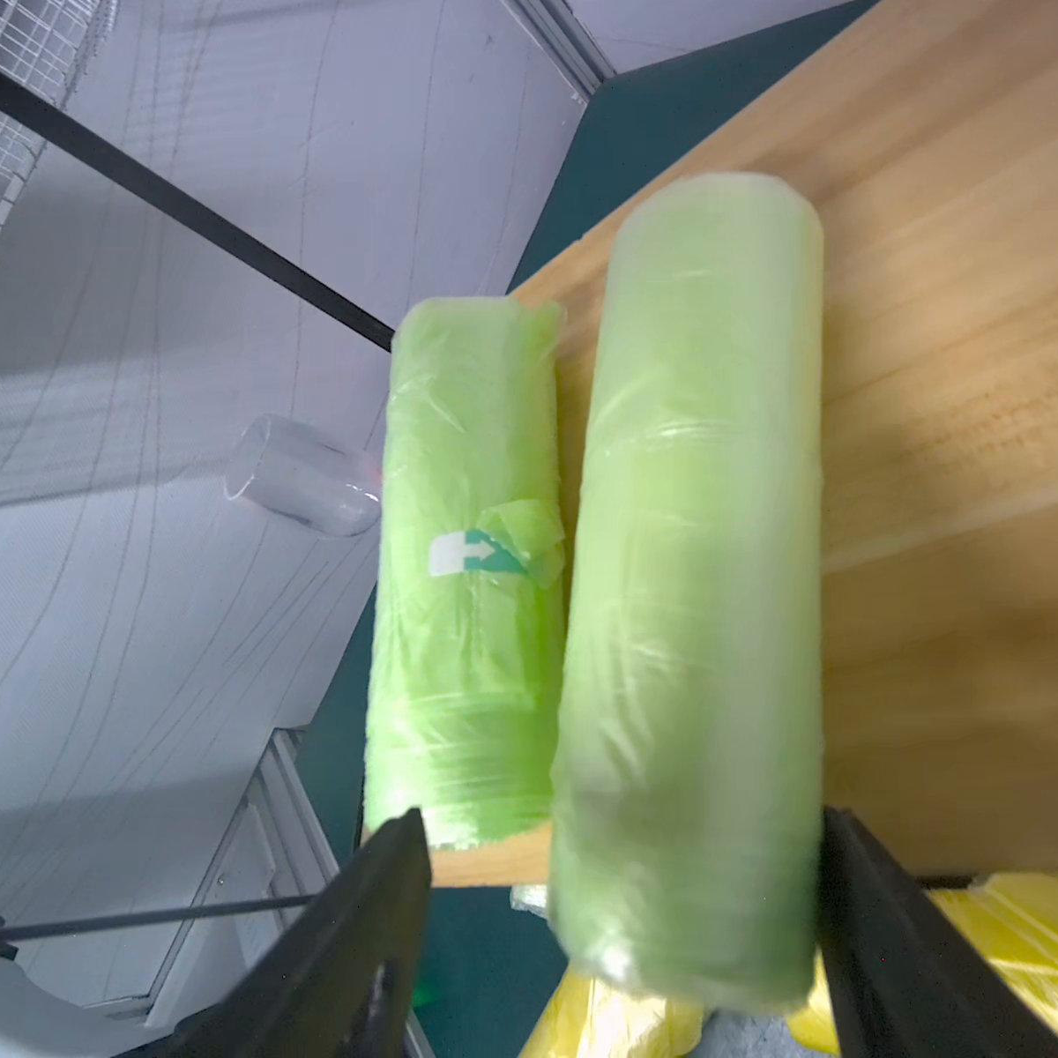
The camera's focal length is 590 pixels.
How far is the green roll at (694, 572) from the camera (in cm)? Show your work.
Actual span ≈ 13.8 cm
Edges: (680, 997), (708, 175)
Span in the image = √((708 − 680)² + (997 − 175)²) = 822 px
Distance from the camera = focal length × actual span ÷ span in the image = 590 × 13.8 ÷ 822 = 9.9 cm
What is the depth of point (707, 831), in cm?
8.7
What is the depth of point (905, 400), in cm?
12.7
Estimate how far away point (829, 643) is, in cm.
12.3
